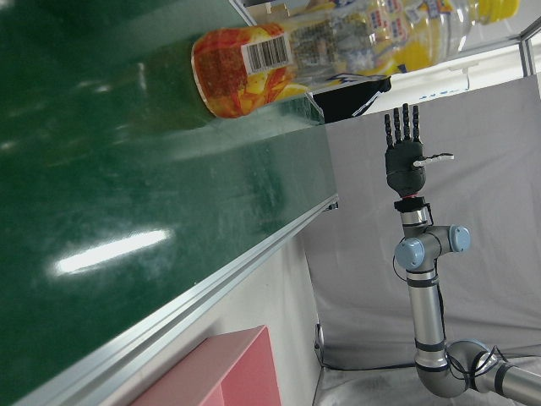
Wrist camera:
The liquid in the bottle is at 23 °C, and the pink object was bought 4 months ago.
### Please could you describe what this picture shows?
A clear plastic bottle with a yellow cap is by a shiny green surface, with a robot arm ending in a black hand in front of a grey backdrop and a pink object below.

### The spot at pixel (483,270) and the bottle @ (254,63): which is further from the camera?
the spot at pixel (483,270)

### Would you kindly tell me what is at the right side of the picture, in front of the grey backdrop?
A robot arm with a black hand

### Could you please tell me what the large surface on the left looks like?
It is a smooth, glossy dark green surface with a metal-coloured edge.

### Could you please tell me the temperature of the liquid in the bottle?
The liquid in the bottle is at 23 °C.

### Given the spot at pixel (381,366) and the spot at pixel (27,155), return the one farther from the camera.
the spot at pixel (381,366)

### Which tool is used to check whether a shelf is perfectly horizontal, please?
A spirit level

